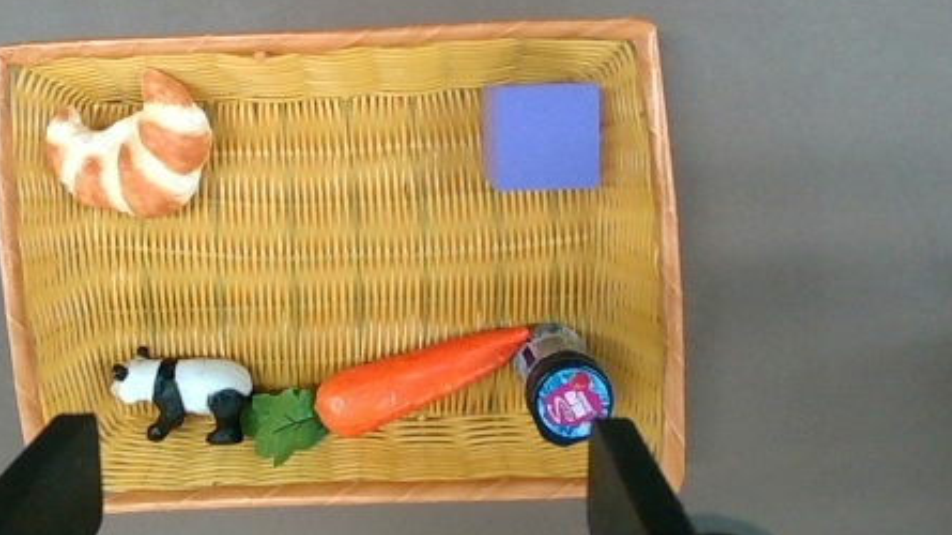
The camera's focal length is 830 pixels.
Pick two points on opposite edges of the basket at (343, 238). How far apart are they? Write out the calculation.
Physical span: about 39.7 cm
Opposite edges: (3, 282), (676, 254)
Span in pixels = sqrt((676 - 3)^2 + (282 - 254)^2) = 674 px
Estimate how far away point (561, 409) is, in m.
0.464
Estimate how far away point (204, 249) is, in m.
0.546
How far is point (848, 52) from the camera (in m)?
0.544
